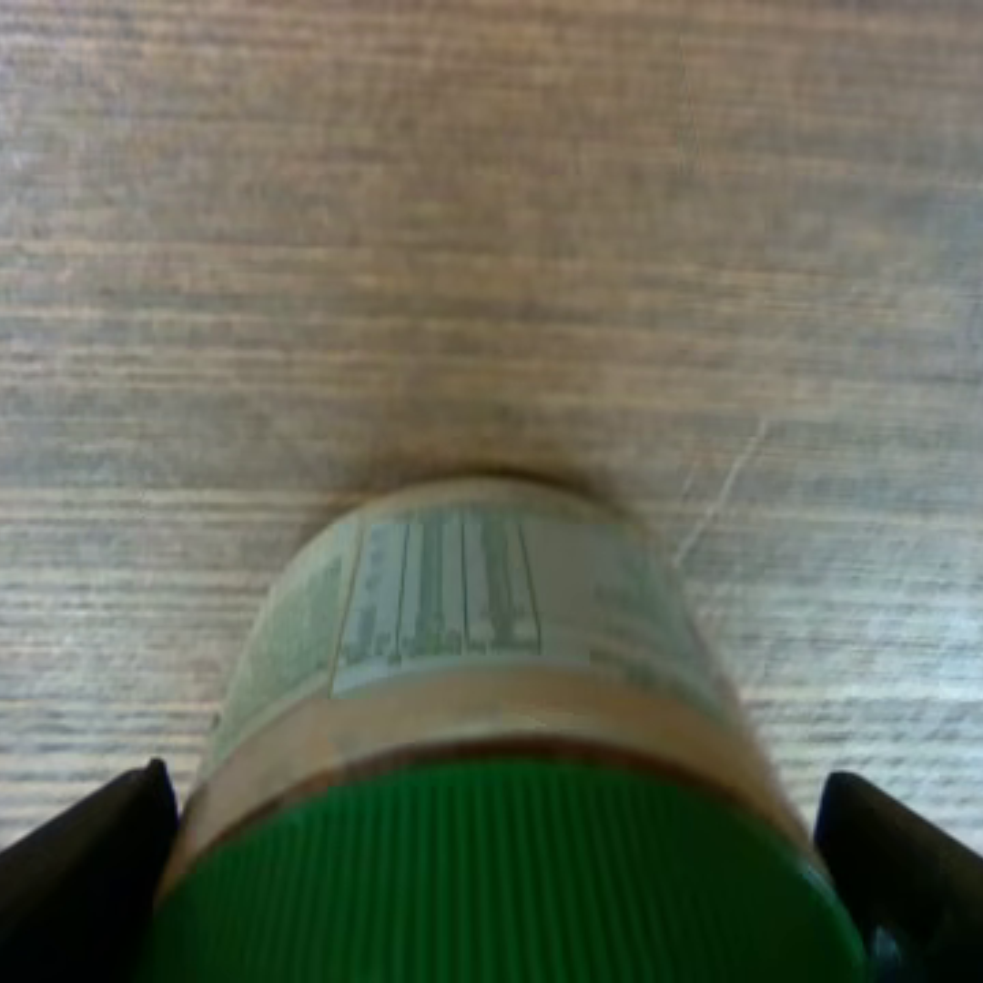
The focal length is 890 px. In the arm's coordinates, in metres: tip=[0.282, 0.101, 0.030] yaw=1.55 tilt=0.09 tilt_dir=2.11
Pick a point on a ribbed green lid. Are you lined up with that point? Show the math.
Ribbed green lid: at (506, 869)
Where the gripper would land: (473, 613)
Error right in the picture ≈ 0.000 m
Error up in the picture ≈ 0.020 m (measured in the arm's xy plane; from this camera angle, the point appears below the landing spot)
Picture right, in the arm's axes = (cos(yaw), sin(yaw)) = (cos(1.55), sin(1.55)) = (0.021, 1.000)
Picture up, in the arm's axes = (-sin(yaw), cos(yaw)) = (-1.000, 0.021)
Move = error right × picture right + error up × picture up = 0.000 × (0.021, 1.000) + 0.020 × (-1.000, 0.021) = (-0.020, 0.000) m
Goal = tip + move = (0.282, 0.101) + (-0.020, 0.000) = (0.262, 0.101) m
Distance to move = √((-0.020)² + 0.000²) = 0.02000 m
Lined up (within 0.02 m)? 0.02000 ≥ 0.02, so no
